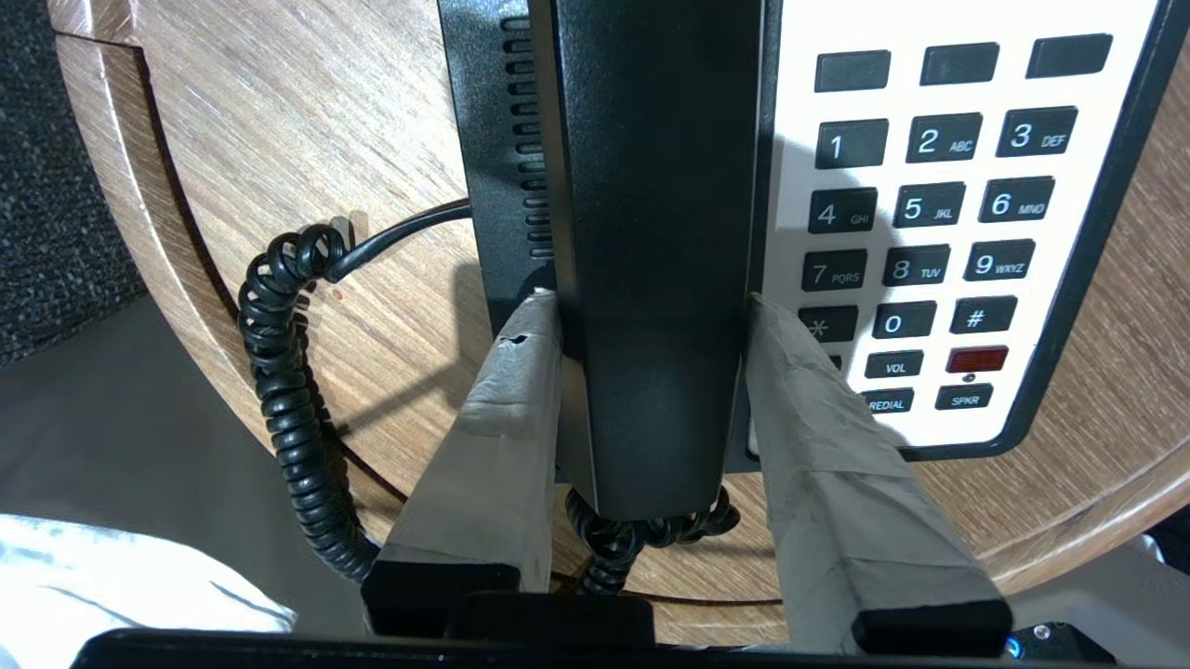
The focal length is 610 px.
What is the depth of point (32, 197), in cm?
30.5
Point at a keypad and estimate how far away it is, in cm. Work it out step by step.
Pixel: (944, 136)
Edges: (910, 139), (978, 136)
Apparent size = sqrt((978 - 910)^2 + (139 - 136)^2) = 68 px
Physical size ≈ 1.5 cm
Distance = focal length * physical size / apparent size = 610 * 1.5 / 68 = 13.5 cm
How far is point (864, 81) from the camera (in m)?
0.126
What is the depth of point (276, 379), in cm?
20.2
